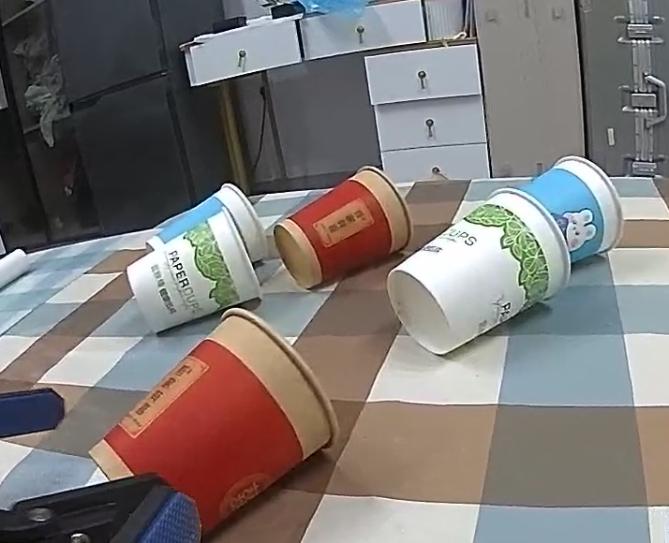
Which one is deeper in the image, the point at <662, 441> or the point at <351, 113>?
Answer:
point at <351, 113>
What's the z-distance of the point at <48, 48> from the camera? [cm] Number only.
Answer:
291.1
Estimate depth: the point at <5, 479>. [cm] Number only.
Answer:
29.2
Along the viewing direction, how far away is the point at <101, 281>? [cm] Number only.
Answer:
60.1
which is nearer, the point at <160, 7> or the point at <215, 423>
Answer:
point at <215, 423>
